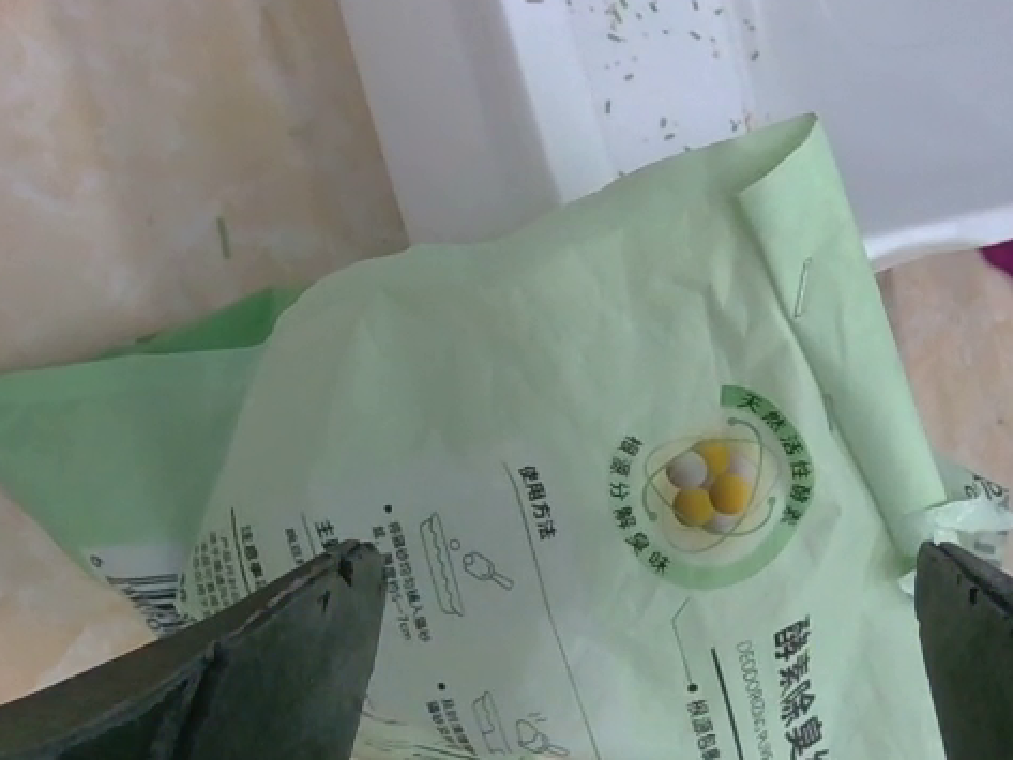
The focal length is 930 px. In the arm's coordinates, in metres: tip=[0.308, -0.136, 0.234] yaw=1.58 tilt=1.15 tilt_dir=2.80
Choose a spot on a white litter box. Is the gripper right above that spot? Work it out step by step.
White litter box: at (566, 52)
Spot straight below the gripper: (427, 576)
Offset right in the picture ~ 0.027 m
Offset up in the picture ~ 0.136 m
Picture right, in the arm's axes = (cos(yaw), sin(yaw)) = (cos(1.58), sin(1.58)) = (-0.009, 1.000)
Picture up, in the arm's axes = (-sin(yaw), cos(yaw)) = (-1.000, -0.009)
Move = offset right * picture right + offset up * picture up = 0.027 * (-0.009, 1.000) + 0.136 * (-1.000, -0.009) = (-0.136, 0.026) m
New position = tip + move = (0.308, -0.136) + (-0.136, 0.026) = (0.172, -0.110) m
Length of the move = sqrt((-0.136)**2 + 0.026**2) = 0.138 m
Lined up (within 0.02 m)? 0.138 >= 0.02, so no
